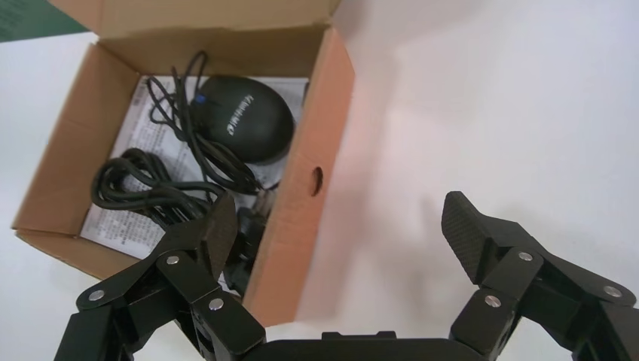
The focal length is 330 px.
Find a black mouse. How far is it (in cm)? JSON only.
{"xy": [243, 116], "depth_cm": 22.2}
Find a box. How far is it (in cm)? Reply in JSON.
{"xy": [264, 37], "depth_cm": 22.7}
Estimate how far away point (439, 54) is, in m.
0.221
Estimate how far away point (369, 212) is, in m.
0.215
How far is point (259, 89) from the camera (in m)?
0.230
